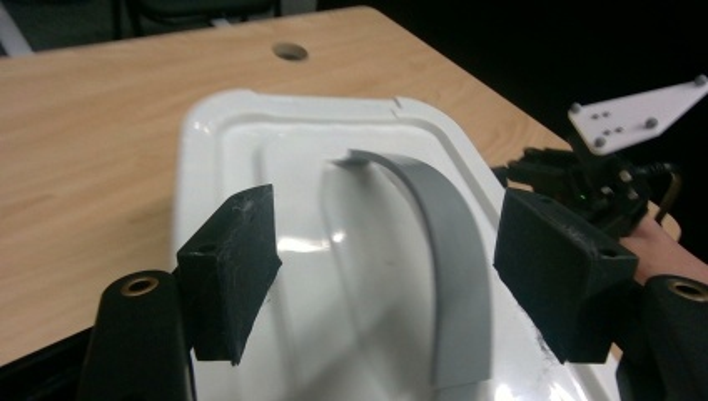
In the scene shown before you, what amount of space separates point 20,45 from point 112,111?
120.6 centimetres

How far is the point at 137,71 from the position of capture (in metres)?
0.40

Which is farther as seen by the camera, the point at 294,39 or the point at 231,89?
the point at 294,39

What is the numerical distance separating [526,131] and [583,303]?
1.650 ft

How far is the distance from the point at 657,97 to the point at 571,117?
0.05 metres

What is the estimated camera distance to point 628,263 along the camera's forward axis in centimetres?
6.7

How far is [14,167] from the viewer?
290 millimetres

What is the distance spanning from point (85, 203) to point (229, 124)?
0.588 ft

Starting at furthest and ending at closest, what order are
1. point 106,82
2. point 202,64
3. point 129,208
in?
point 202,64, point 106,82, point 129,208

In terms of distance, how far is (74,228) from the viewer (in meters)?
0.27

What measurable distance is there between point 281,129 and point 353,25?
1.531ft

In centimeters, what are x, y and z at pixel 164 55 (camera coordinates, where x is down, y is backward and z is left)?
(-17.3, -42.9, 22.6)

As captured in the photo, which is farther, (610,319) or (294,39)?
(294,39)

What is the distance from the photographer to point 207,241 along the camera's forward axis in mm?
71

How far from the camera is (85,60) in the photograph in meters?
0.39

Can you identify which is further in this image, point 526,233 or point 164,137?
point 164,137

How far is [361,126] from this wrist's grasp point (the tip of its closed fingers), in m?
0.12

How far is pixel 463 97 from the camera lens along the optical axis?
53.2cm

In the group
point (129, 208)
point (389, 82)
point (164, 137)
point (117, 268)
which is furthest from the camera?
point (389, 82)

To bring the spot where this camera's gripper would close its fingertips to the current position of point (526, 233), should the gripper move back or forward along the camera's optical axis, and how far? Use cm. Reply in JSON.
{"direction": "back", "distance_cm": 2.7}

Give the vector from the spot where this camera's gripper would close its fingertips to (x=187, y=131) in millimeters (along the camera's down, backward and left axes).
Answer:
(-42, -66, 92)

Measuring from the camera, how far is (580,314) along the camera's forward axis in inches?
2.79

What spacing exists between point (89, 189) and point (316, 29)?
0.40 m

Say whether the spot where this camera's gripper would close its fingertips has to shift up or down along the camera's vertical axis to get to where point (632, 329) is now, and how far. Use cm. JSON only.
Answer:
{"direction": "down", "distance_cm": 1.7}

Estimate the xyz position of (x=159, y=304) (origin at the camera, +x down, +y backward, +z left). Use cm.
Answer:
(1.8, -6.1, 3.3)

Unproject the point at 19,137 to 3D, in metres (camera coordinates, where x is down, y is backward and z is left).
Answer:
(-0.054, -0.310, 0.288)

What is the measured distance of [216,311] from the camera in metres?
0.07
